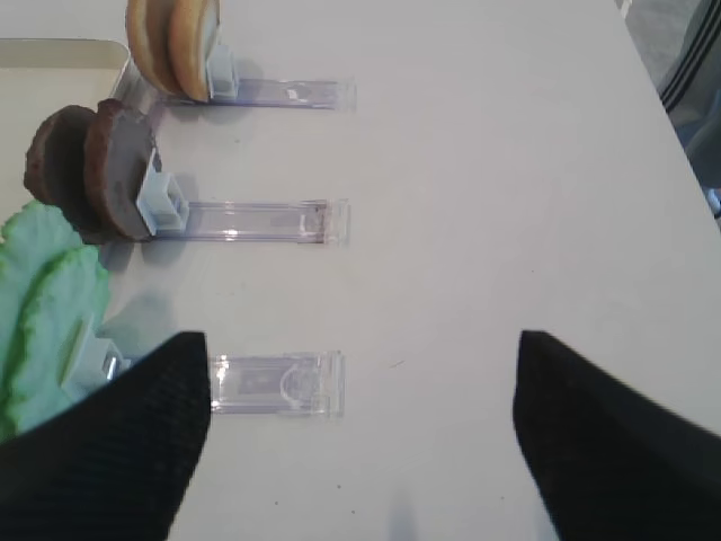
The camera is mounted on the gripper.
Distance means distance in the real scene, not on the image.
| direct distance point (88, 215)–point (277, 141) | 6.4 inches |
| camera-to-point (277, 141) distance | 18.1 inches |
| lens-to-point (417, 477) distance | 12.0 inches |
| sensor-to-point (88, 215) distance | 14.0 inches |
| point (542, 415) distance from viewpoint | 4.2 inches |
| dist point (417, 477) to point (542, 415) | 8.6 inches |
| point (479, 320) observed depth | 14.2 inches |
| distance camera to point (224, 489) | 11.8 inches |
